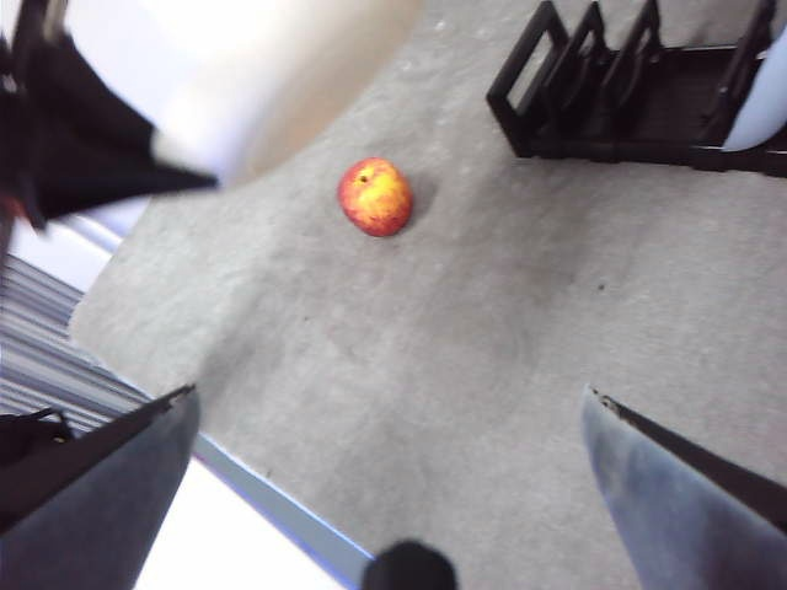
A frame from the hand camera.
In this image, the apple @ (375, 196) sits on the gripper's left.
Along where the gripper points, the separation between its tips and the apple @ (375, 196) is 409mm.
